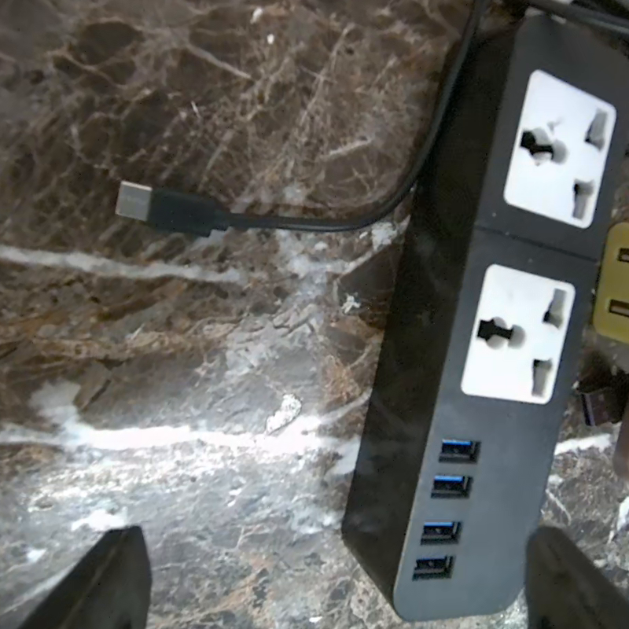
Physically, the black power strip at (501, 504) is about 155 mm in length.
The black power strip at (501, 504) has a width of 57 mm.
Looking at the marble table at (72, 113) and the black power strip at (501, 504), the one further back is the black power strip.
